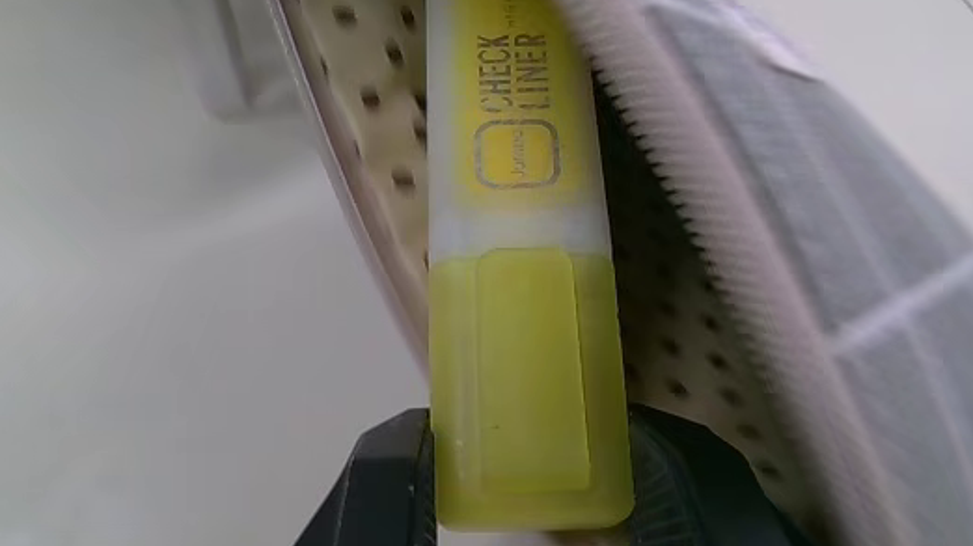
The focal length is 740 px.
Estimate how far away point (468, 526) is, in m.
0.088
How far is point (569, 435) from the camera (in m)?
0.088
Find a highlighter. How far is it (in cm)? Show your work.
Position in the image: (522, 291)
Endpoints: (429, 229), (608, 217)
Span in pixels = √((608 − 429)² + (229 − 217)²) = 179 px
True span ≈ 2.3 cm
Distance = focal length × true span ÷ span in pixels = 740 × 2.3 ÷ 179 = 9.5 cm
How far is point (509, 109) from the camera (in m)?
0.100
